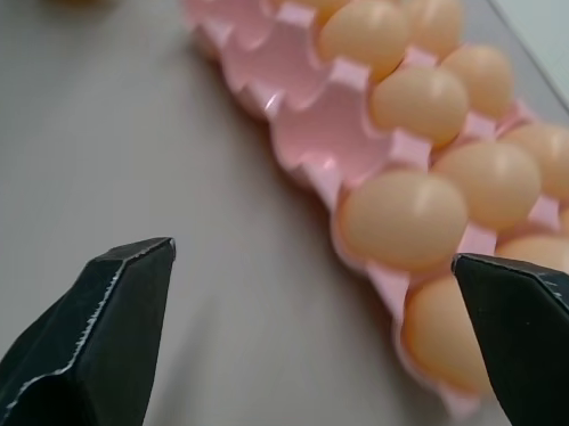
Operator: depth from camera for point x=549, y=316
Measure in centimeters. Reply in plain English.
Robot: The range from the camera to point x=549, y=316 is 6.9 centimeters.
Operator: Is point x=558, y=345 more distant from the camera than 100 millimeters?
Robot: no
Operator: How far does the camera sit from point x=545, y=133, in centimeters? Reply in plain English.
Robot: Point x=545, y=133 sits 20.2 centimeters from the camera.
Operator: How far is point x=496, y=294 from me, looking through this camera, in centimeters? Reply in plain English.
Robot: The range from the camera to point x=496, y=294 is 8.4 centimeters.
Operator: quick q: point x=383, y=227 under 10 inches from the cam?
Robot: yes
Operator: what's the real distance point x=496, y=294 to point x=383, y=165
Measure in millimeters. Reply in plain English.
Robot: Point x=383, y=165 lies at a distance from point x=496, y=294 of about 106 millimeters.
